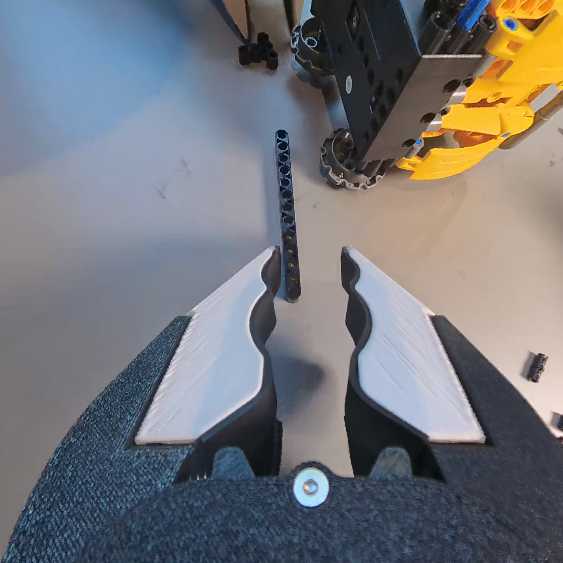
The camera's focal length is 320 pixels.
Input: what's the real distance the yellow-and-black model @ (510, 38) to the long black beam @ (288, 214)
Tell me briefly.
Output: Best guess: 11.3 centimeters.
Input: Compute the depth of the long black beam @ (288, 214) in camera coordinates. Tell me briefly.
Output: It's about 17.3 centimeters away.
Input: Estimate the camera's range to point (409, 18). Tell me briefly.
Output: Roughly 9.9 centimeters.
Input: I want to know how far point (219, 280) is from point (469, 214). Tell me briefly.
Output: I get 15.5 centimeters.
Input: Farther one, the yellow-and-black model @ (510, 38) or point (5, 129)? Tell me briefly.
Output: The more distant is point (5, 129).
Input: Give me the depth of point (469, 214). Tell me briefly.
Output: Estimated at 18.6 centimeters.
